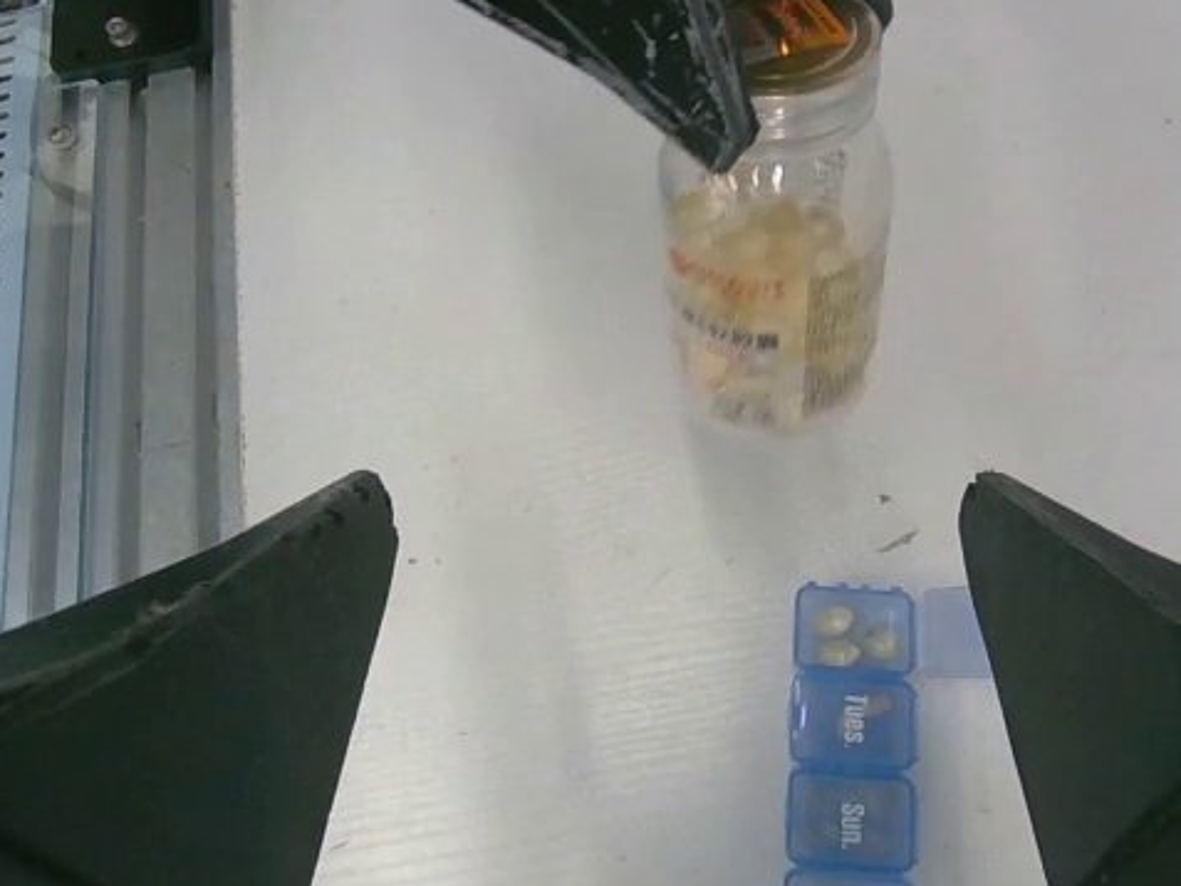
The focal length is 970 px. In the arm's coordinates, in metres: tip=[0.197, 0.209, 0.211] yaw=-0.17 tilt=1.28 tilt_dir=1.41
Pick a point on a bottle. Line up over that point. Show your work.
Bottle: pixel (781, 236)
Where the gripper would land: (704, 656)
Error right in the image ≈ 0.018 m
Error up in the image ≈ 0.055 m
Image right, in the arm's axes = (cos(yaw), sin(yaw)) = (cos(-0.17), sin(-0.17)) = (0.986, -0.169)
Image up, in the arm's axes = (-sin(yaw), cos(yaw)) = (0.169, 0.986)
Move = error right × image right + error up × image up = 0.018 × (0.986, -0.169) + 0.055 × (0.169, 0.986) = (0.027, 0.051) m
Goal = tip + move = (0.197, 0.209) + (0.027, 0.051) = (0.224, 0.260) m
Distance to move = √(0.027² + 0.051²) = 0.058 m
Lined up before moving (within 0.02 m)? 0.058 ≥ 0.02, so no
